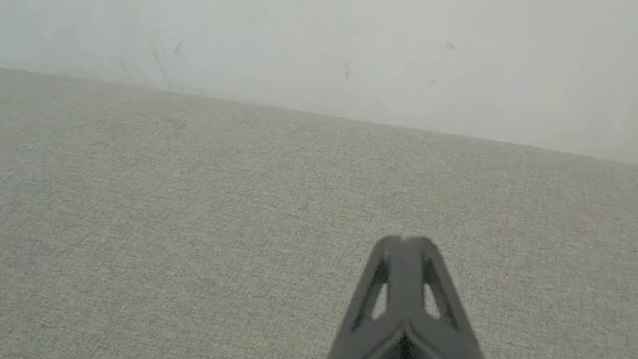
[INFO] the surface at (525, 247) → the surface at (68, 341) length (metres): 0.27
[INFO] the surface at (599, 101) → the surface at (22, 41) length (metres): 0.79
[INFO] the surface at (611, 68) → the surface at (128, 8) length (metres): 0.60
